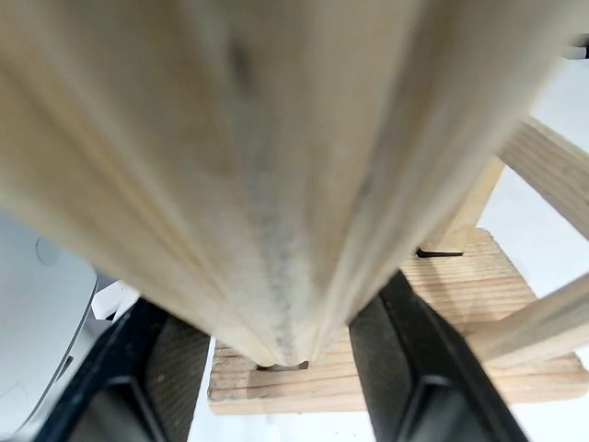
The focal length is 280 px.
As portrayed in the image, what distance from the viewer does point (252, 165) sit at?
0.04 m

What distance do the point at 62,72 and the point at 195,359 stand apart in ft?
0.23

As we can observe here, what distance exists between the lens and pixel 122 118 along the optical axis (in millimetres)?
39

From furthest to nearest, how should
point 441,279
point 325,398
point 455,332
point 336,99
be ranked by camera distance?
point 441,279, point 325,398, point 455,332, point 336,99

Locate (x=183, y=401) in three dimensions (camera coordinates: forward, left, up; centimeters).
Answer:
(7.1, 2.7, -4.2)

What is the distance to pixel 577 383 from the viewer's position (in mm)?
140

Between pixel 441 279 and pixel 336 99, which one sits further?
pixel 441 279

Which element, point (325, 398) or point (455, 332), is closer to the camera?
point (455, 332)

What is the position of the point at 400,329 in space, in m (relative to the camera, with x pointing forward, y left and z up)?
(0.061, -0.024, -0.020)

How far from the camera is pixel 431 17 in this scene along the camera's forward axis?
0.03m

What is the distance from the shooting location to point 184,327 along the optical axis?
0.232 feet

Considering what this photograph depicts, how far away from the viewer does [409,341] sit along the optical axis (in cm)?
5.9

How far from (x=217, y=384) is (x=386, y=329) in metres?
0.11

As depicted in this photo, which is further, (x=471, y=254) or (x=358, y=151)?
(x=471, y=254)

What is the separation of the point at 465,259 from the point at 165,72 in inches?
8.62

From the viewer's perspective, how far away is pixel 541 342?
0.390 ft

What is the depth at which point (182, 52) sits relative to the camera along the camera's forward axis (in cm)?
3.5

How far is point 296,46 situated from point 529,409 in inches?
9.15

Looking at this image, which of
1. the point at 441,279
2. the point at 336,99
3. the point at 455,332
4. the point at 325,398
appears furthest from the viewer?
the point at 441,279

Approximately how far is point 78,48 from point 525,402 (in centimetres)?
20.8

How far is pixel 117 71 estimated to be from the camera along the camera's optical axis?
3.7 cm

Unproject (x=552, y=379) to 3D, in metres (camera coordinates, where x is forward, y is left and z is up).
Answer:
(0.142, -0.136, -0.074)

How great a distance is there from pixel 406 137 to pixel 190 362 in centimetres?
7.4
